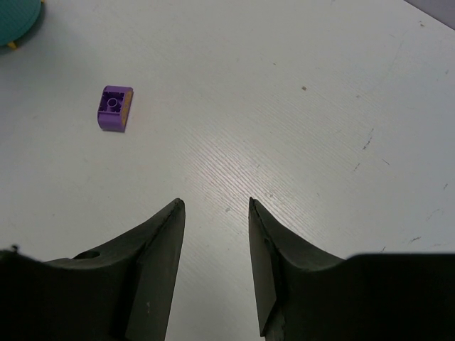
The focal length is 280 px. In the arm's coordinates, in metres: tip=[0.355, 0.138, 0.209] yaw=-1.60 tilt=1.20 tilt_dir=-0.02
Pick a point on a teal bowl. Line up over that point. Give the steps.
Teal bowl: pixel (19, 14)
Where the gripper would land: (225, 237)
Offset right in the image ≈ -0.289 m
Offset up in the image ≈ 0.296 m
Image right, in the arm's axes = (cos(yaw), sin(yaw)) = (cos(-1.60), sin(-1.60)) = (-0.029, -1.000)
Image up, in the arm's axes = (-sin(yaw), cos(yaw)) = (1.000, -0.029)
Move = offset right × image right + offset up × image up = -0.289 × (-0.029, -1.000) + 0.296 × (1.000, -0.029) = (0.304, 0.280) m
Goal = tip + move = (0.355, 0.138) + (0.304, 0.280) = (0.659, 0.418) m
Distance to move = √(0.304² + 0.280²) = 0.413 m
Lined up before the move (within 0.02 m)? 0.413 ≥ 0.02, so no
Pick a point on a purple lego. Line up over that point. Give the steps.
Purple lego: pixel (117, 97)
Where the gripper would land: (225, 237)
Offset right in the image ≈ -0.147 m
Offset up in the image ≈ 0.181 m
Image right, in the arm's axes = (cos(yaw), sin(yaw)) = (cos(-1.60), sin(-1.60)) = (-0.029, -1.000)
Image up, in the arm's axes = (-sin(yaw), cos(yaw)) = (1.000, -0.029)
Move = offset right × image right + offset up × image up = -0.147 × (-0.029, -1.000) + 0.181 × (1.000, -0.029) = (0.185, 0.142) m
Goal = tip + move = (0.355, 0.138) + (0.185, 0.142) = (0.540, 0.280) m
Distance to move = √(0.185² + 0.142²) = 0.233 m
Lined up before the move (within 0.02 m)? 0.233 ≥ 0.02, so no
